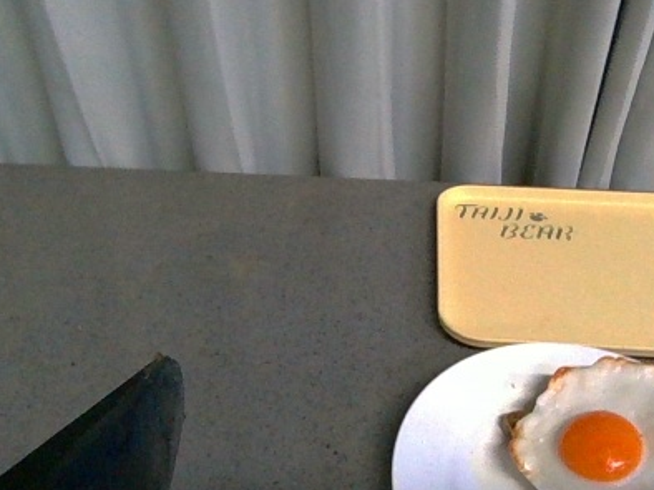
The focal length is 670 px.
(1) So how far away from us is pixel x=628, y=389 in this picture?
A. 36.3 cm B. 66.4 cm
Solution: A
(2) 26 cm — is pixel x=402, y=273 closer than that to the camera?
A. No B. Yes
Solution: A
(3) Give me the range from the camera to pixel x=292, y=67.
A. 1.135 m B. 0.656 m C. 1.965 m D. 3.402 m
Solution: B
